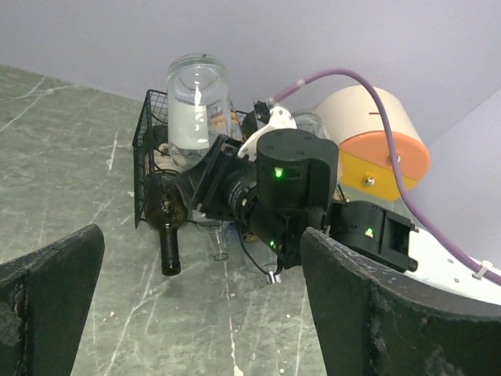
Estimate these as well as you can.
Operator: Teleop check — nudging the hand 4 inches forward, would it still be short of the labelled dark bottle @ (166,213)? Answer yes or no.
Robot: yes
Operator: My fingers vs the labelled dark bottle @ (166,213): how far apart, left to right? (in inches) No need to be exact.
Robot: 3 inches left
